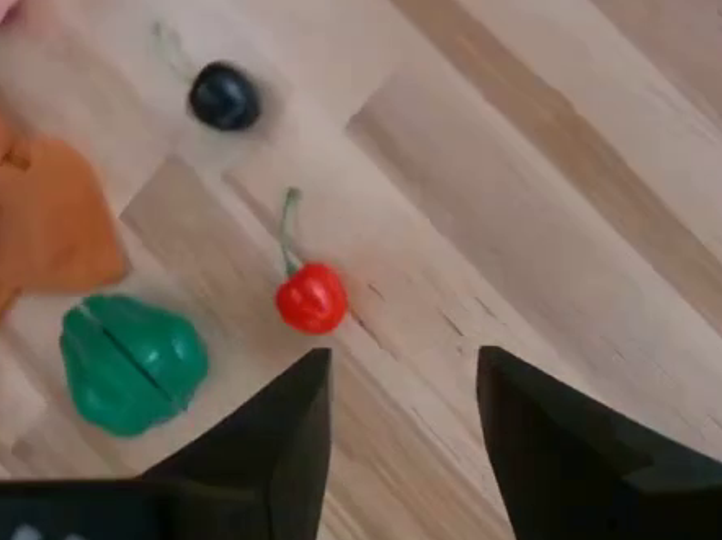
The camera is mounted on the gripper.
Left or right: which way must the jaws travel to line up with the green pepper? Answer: left
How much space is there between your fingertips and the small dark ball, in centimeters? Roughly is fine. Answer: 13
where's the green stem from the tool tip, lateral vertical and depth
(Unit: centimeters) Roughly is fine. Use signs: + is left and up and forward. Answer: (4, 2, 11)
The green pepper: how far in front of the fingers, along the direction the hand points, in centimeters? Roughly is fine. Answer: 7
